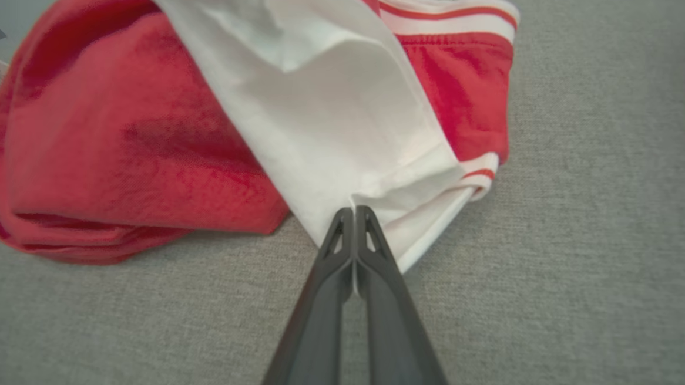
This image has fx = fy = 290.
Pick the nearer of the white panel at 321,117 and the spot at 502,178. The white panel at 321,117.
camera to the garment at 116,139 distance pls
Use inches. 4 in.
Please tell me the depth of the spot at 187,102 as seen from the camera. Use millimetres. 98 mm.
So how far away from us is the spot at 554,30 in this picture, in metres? 0.18 m.
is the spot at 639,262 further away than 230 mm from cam No.
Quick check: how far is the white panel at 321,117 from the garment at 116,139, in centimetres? 7 cm.
